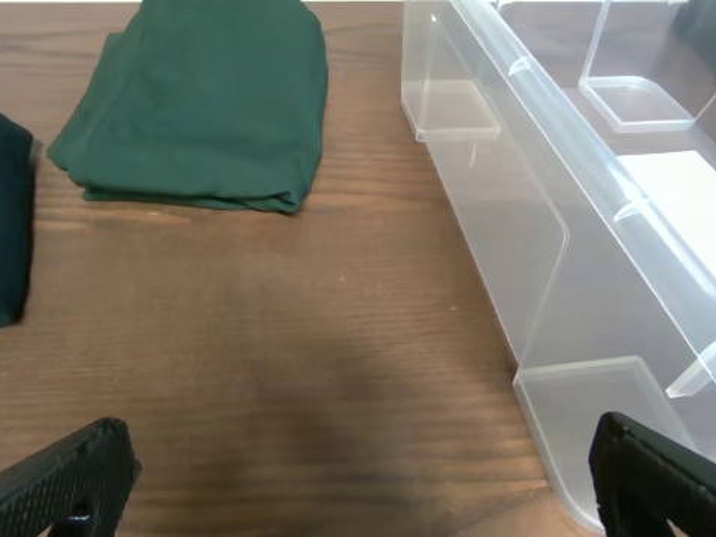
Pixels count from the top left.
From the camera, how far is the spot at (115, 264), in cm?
27.5cm
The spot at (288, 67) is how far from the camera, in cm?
37.6cm
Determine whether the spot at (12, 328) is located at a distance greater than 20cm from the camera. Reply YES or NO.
YES
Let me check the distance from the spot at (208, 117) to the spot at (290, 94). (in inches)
2.7in
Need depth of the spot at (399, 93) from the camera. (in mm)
416mm
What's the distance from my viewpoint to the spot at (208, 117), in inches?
12.8in
